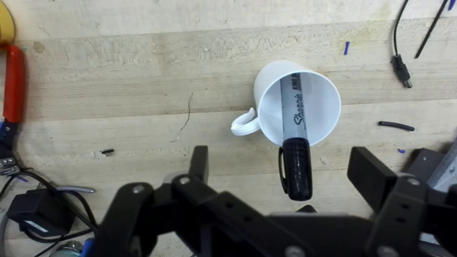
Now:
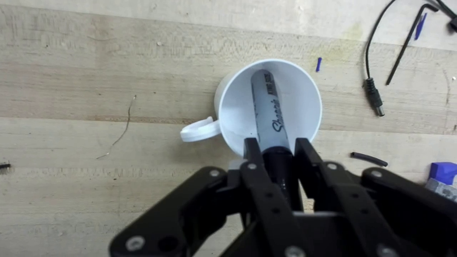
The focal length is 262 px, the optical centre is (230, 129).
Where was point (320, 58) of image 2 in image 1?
[348, 41]
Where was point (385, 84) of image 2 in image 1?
[414, 57]
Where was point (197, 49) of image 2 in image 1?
[237, 50]
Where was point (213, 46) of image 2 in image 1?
[250, 45]
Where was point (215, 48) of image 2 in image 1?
[251, 46]
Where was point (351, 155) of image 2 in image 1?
[379, 123]
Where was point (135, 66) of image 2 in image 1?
[189, 70]
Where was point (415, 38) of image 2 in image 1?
[448, 9]
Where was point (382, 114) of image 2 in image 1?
[410, 86]
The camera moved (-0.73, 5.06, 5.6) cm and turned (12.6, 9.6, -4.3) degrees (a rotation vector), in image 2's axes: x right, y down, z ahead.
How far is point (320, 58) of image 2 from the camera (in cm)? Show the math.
Same point in image 1: (348, 41)
Lens distortion: small
Without the rotation = (348, 41) rotated by (-12.6, -9.6, 4.3) degrees = (298, 111)
Parallax in y = 111 − 58 = 53 px
Pixels from centre = 111 − 129 = -18 px
Depth = (focal length × move down − pixels from centre × move ahead) ÷ parallax = (262 × 5.06 − (-18) × 5.6) ÷ 53 = (1325.72 − (-100.8)) ÷ 53 = 1426.52 ÷ 53 = 26.9 cm
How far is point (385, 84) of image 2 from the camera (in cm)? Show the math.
Same point in image 1: (414, 57)
Lens distortion: small
Without the rotation = (414, 57) rotated by (-12.6, -9.6, 4.3) degrees = (353, 131)
Parallax in y = 131 − 84 = 47 px
Pixels from centre = 131 − 129 = 2 px
Depth = (focal length × move down − pixels from centre × move ahead) ÷ parallax = (262 × 5.06 − 2 × 5.6) ÷ 47 = (1325.72 − 11.2) ÷ 47 = 1314.52 ÷ 47 = 28.0 cm
